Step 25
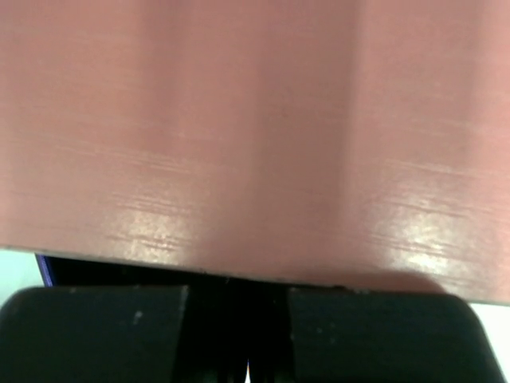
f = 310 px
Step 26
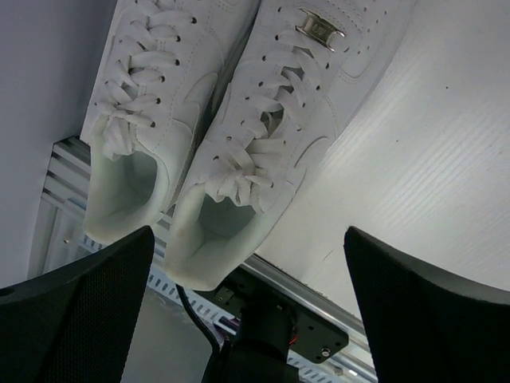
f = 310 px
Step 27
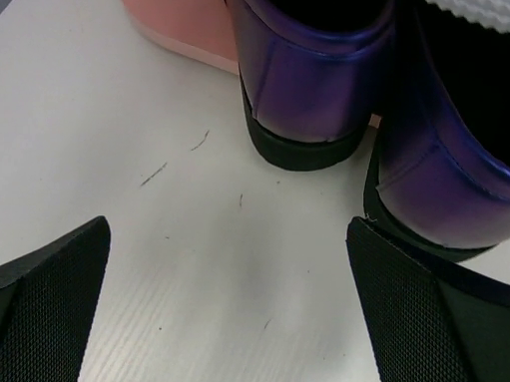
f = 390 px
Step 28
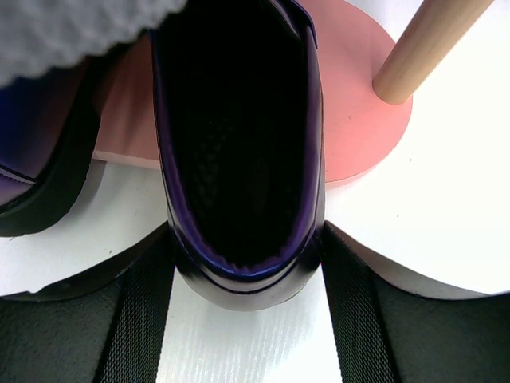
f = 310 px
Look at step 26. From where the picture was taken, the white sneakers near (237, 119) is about 18.5 centimeters away.
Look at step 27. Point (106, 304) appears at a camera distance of 24.6 centimeters.
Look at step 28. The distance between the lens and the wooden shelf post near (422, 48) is 18.5 centimeters.
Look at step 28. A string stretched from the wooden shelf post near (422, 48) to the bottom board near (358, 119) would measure 5.8 centimeters.
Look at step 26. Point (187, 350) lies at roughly 47.3 centimeters from the camera.
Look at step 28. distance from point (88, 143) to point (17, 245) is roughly 8.4 centimeters
